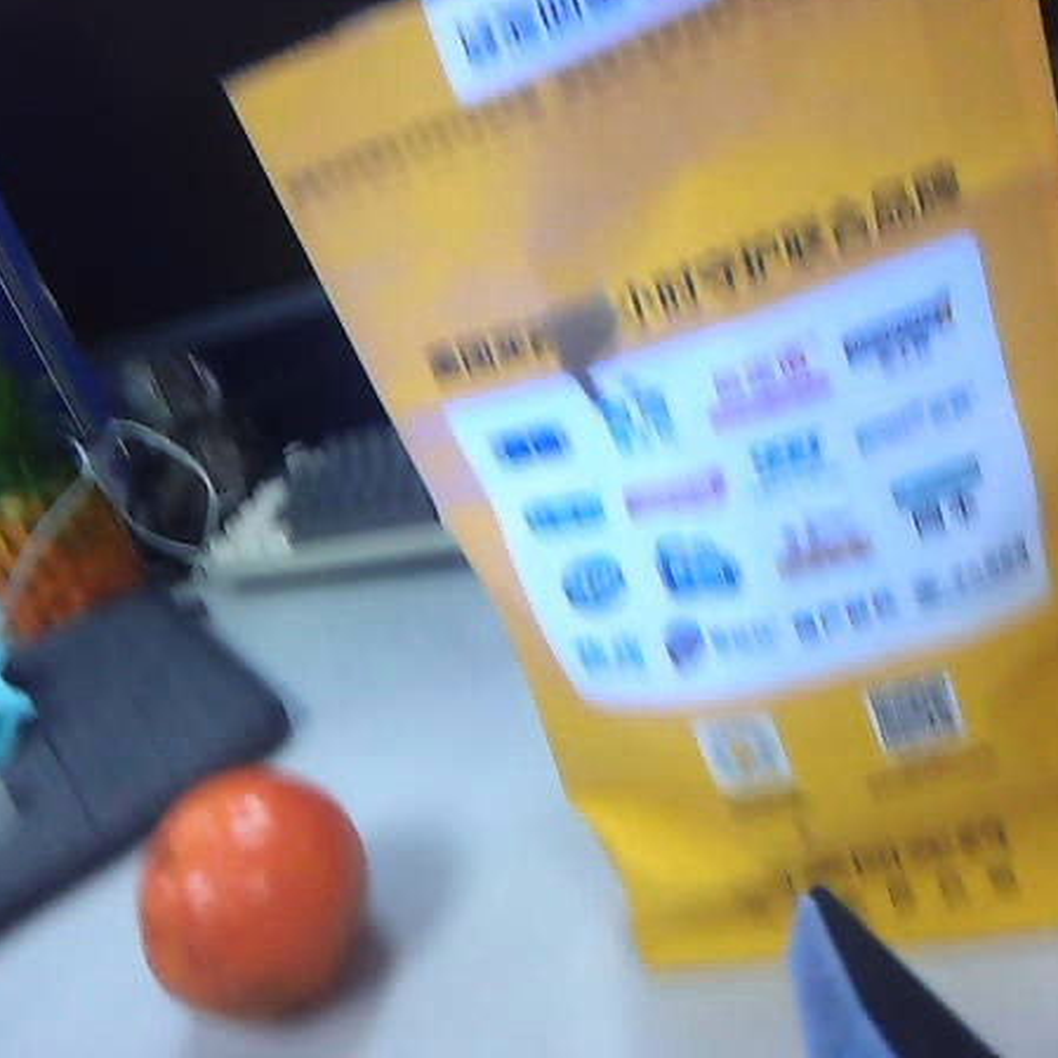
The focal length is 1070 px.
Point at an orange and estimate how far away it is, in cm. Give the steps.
Pixel: (253, 880)
Edges: (145, 872), (361, 913)
Apparent size = √((361 - 145)² + (913 - 872)²) = 220 px
True size ≈ 7.3 cm
Depth = focal length · true size / apparent size = 1070 · 7.3 / 220 = 35.5 cm
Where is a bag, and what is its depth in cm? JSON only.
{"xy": [684, 220], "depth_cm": 21.0}
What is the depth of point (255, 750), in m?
0.527
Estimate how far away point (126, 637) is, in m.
0.681
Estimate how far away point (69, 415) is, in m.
0.795
